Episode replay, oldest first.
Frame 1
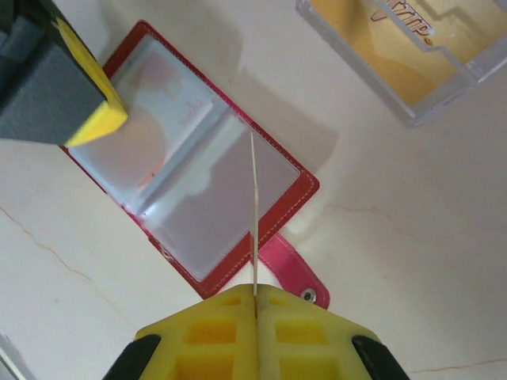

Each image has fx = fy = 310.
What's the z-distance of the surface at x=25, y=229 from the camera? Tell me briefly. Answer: Estimated at 22.7 centimetres.
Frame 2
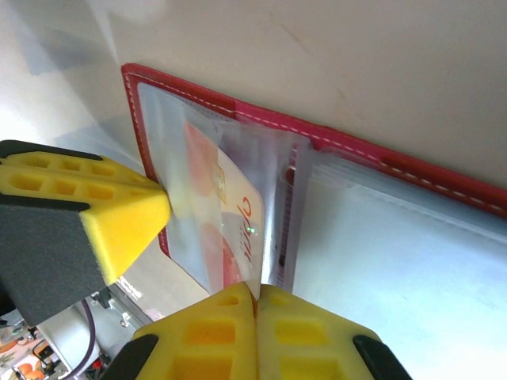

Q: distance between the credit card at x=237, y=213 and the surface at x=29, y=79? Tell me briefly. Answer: roughly 19.0 centimetres
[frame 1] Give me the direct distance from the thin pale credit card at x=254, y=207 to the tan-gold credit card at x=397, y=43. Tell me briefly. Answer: The distance is about 11.8 centimetres.
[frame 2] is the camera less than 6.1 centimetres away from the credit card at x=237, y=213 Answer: No.
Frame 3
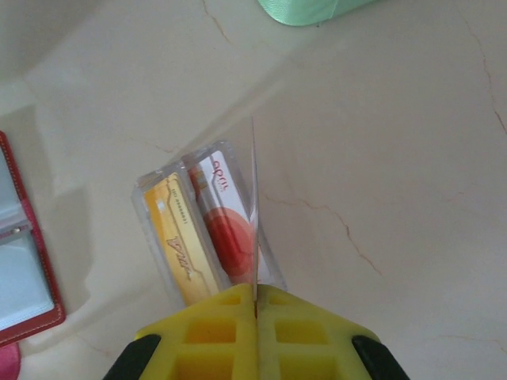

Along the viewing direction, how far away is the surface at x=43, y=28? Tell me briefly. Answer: The camera is 25.6 centimetres from the surface at x=43, y=28.
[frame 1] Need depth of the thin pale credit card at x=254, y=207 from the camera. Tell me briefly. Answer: I'd estimate 19.0 centimetres.
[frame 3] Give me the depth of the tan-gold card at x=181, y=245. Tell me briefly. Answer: Close to 21.0 centimetres.
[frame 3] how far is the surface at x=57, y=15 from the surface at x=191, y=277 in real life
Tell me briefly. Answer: Best guess: 24.3 centimetres.
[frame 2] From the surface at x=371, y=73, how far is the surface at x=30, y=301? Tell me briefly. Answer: 13.4 centimetres
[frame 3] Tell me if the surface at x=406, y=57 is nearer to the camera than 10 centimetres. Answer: No.
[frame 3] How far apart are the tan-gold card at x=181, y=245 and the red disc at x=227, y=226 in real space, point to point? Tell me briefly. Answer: They're about 3.6 centimetres apart.
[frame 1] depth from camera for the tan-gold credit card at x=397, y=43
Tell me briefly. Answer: Its depth is about 16.1 centimetres.
